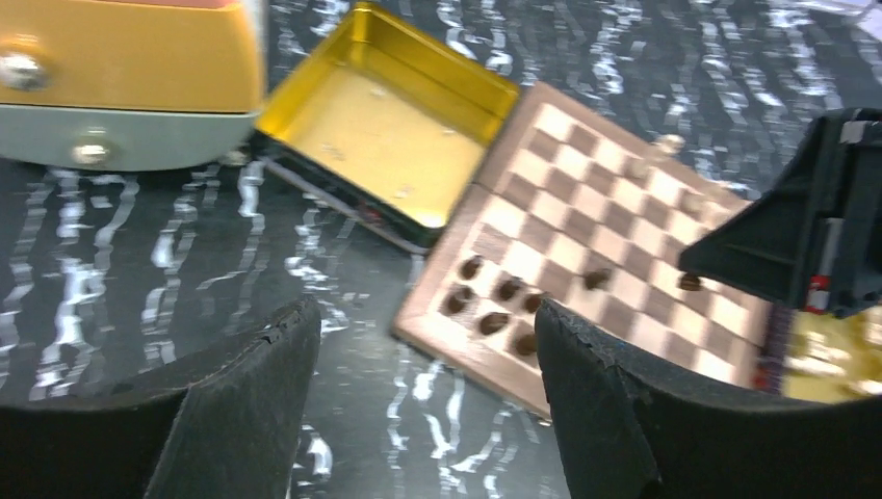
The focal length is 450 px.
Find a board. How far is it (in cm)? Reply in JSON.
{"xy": [562, 218], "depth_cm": 39.5}
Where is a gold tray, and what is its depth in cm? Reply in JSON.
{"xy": [387, 108], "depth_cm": 42.4}
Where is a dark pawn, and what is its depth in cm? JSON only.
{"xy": [494, 321], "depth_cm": 32.3}
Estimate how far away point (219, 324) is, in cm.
33.4
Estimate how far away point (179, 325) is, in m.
0.33
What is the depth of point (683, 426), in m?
0.06
